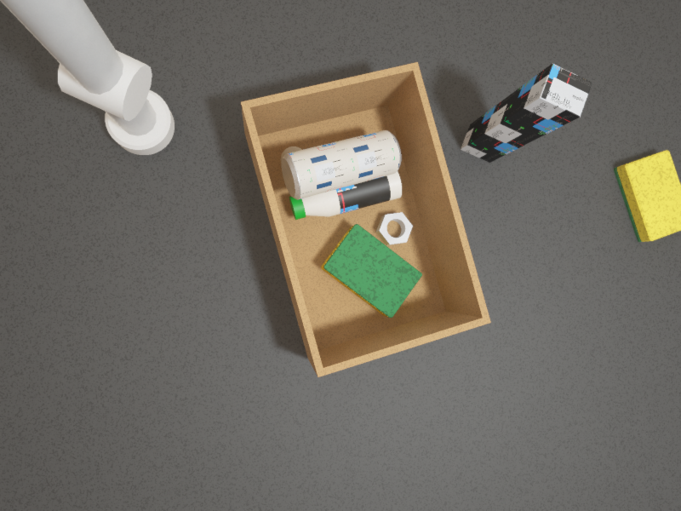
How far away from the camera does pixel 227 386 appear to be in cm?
64.3

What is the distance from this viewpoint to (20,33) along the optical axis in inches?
24.58

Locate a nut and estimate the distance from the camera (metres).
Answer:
[403, 224], 0.667 metres

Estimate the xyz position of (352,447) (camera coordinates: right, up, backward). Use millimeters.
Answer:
(16, -247, -662)

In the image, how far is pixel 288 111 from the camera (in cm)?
59.4

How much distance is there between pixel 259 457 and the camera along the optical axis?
0.645 m

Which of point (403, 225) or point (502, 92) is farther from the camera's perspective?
point (502, 92)

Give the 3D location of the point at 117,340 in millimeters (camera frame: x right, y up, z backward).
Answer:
(-271, -103, -626)

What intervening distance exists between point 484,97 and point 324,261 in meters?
0.317

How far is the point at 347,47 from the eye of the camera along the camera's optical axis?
0.684 m

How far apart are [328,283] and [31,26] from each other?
1.367 feet

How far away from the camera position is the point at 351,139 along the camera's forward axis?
1.956 ft

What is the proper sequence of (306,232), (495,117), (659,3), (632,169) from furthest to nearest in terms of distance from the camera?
1. (659,3)
2. (632,169)
3. (306,232)
4. (495,117)

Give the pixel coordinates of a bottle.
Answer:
[348,198]

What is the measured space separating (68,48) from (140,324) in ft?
1.145

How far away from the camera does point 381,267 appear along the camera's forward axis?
0.638 metres

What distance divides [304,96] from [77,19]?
24.4 centimetres

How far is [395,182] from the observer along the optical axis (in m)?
0.638

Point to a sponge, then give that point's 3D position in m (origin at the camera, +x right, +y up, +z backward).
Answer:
(371, 271), at (0.038, -0.019, -0.635)

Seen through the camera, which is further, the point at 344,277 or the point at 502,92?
the point at 502,92
